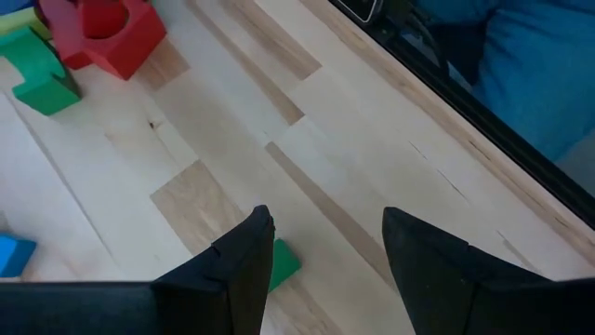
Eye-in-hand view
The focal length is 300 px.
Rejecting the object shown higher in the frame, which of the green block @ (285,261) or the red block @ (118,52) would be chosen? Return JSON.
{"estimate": "the green block"}

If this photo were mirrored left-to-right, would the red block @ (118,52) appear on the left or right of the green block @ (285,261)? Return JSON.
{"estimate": "right"}

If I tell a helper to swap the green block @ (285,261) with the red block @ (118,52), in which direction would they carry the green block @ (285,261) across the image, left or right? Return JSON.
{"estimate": "left"}

